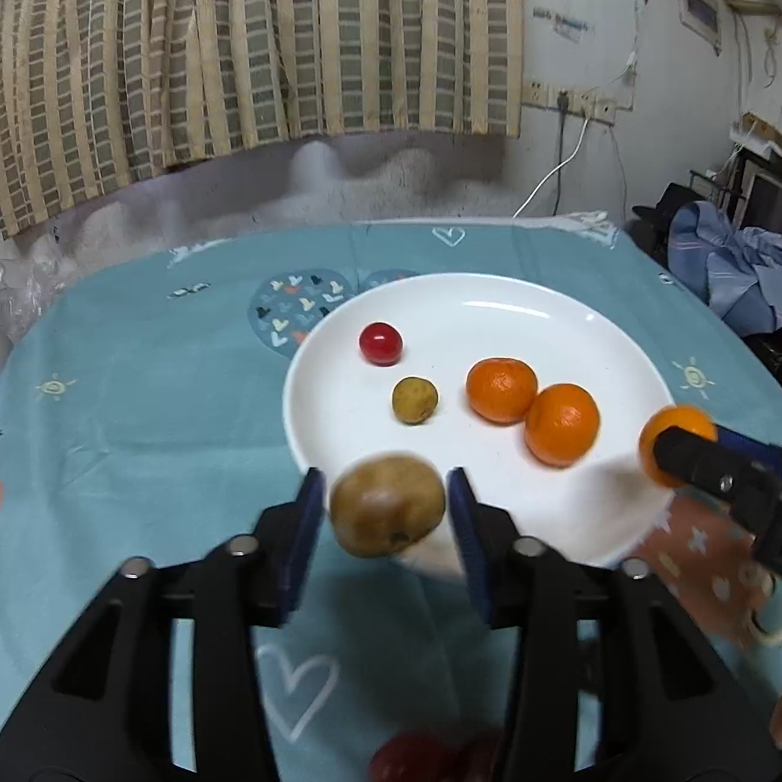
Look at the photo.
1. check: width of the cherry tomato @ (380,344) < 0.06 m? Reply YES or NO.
YES
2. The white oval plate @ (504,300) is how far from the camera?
Close to 29.9 cm.
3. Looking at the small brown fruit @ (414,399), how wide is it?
I'd estimate 2.8 cm.
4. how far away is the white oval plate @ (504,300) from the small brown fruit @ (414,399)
Looks like 14.2 cm.
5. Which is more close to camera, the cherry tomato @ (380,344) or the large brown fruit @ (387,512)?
Pretty sure it's the large brown fruit.
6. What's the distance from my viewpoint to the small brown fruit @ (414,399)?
Close to 21.7 cm.
